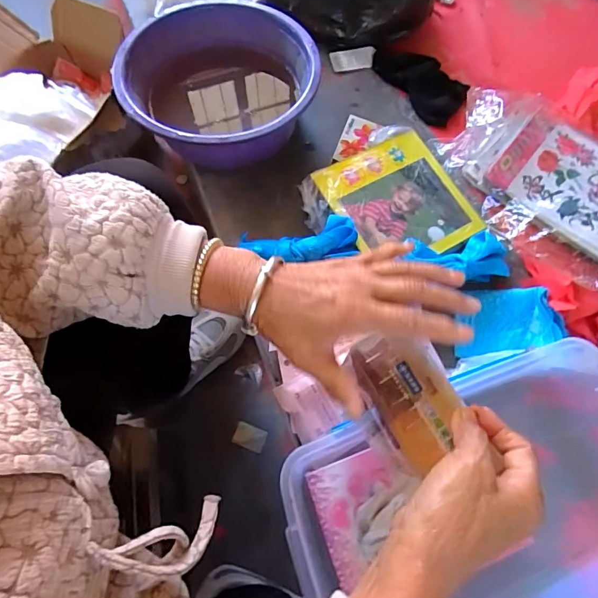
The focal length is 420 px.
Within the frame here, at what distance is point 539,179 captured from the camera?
2.053 feet

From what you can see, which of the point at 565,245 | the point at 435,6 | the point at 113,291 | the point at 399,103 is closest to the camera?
the point at 113,291

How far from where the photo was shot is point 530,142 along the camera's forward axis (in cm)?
64.1

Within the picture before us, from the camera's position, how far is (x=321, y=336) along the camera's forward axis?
0.916ft

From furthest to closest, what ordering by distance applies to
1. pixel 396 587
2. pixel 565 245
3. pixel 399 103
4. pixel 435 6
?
pixel 435 6, pixel 399 103, pixel 565 245, pixel 396 587

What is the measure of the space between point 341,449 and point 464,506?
265 mm

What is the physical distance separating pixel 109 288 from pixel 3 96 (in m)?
0.553

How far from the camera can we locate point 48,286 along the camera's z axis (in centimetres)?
26.7

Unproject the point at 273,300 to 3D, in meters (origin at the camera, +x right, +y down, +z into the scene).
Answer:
(-0.017, 0.000, 0.288)

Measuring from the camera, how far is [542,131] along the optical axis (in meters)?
0.656

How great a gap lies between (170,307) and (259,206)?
0.384 m

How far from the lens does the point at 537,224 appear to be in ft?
1.985

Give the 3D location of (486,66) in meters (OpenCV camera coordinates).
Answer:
(0.389, -0.482, 0.819)

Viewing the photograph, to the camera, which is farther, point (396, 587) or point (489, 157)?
point (489, 157)

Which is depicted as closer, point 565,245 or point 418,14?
point 565,245

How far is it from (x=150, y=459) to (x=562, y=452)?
50.7cm

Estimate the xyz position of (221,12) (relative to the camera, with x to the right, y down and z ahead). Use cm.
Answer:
(-12.9, -47.8, 67.9)

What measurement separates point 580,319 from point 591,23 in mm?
780

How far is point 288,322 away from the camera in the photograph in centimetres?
28.4

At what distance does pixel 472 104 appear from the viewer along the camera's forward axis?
732 millimetres

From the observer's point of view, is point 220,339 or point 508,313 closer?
point 508,313

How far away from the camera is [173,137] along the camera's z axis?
556 millimetres

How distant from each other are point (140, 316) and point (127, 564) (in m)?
0.138
